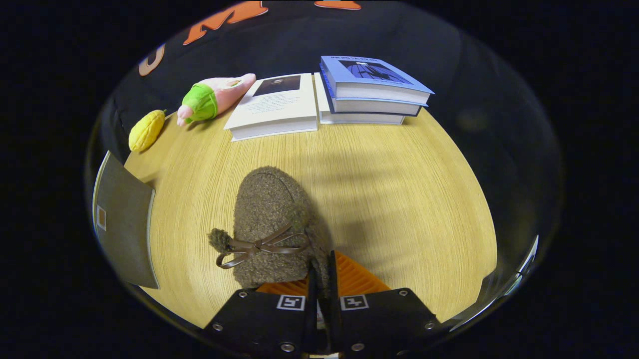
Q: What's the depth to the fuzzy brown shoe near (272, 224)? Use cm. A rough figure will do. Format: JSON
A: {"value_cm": 12}
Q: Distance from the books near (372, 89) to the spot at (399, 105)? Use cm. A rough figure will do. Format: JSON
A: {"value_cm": 6}
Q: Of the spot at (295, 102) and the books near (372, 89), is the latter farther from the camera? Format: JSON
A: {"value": false}
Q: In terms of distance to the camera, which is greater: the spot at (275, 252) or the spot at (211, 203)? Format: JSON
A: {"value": "spot at (211, 203)"}
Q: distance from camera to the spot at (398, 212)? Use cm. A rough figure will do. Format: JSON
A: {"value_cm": 19}
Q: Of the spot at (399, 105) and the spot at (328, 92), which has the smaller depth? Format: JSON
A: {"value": "spot at (399, 105)"}
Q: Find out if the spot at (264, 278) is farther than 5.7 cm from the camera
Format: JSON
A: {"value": true}
